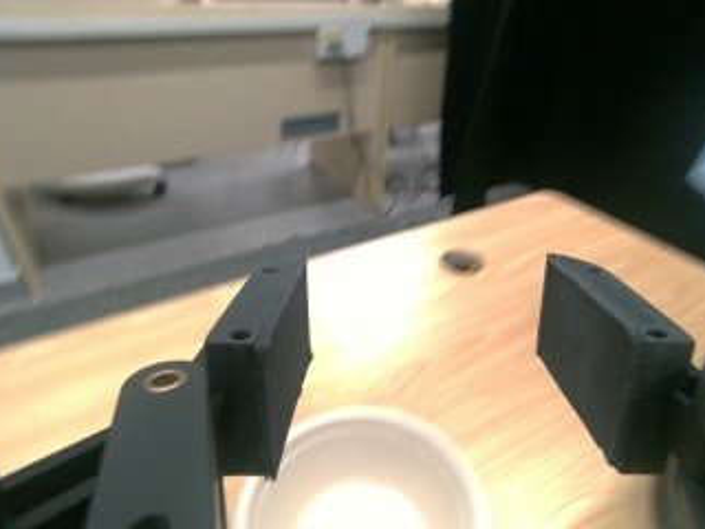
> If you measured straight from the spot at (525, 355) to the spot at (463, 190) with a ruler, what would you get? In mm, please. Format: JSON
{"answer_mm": 1299}
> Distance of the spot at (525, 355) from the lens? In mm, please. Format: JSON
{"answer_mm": 420}
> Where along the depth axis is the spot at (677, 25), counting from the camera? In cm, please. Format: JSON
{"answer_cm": 111.9}
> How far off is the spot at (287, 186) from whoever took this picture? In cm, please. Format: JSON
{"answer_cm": 212.7}
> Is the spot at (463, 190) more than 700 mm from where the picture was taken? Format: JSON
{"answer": true}
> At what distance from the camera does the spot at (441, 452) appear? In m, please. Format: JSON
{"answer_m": 0.258}
